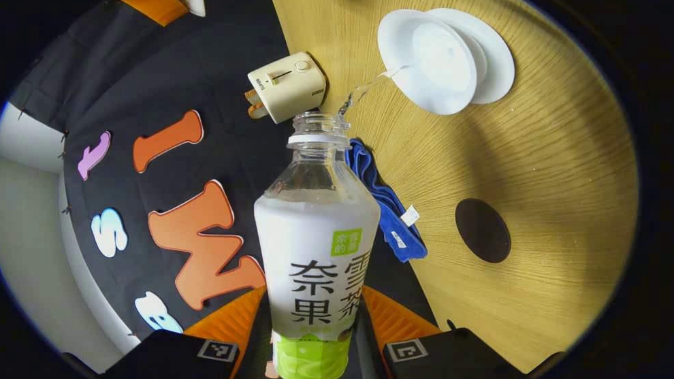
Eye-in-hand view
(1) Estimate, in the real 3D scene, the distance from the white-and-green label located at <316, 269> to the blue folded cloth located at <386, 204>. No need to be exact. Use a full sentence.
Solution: Between the white-and-green label located at <316, 269> and the blue folded cloth located at <386, 204>, the distance is 39 cm.
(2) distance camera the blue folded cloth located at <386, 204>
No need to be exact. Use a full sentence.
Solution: The blue folded cloth located at <386, 204> lies at roughly 45 cm from the camera.
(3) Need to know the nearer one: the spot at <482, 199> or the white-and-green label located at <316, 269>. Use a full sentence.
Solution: Measured from the camera, the closer of the spot at <482, 199> and the white-and-green label located at <316, 269> is the white-and-green label located at <316, 269>.
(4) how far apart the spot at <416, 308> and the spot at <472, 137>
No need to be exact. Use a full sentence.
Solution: Going straight from the spot at <416, 308> to the spot at <472, 137> covers 59 cm.
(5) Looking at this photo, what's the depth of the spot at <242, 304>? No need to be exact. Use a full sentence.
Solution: The camera is separated from the spot at <242, 304> by 10 cm.
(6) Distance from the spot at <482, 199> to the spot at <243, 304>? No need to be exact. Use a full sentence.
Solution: Measured in 3D, the distance from the spot at <243, 304> to the spot at <482, 199> is 24 cm.
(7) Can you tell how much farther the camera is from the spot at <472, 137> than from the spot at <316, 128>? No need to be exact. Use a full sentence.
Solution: Compared with the spot at <316, 128>, the spot at <472, 137> is farther from the lens by 8 cm.
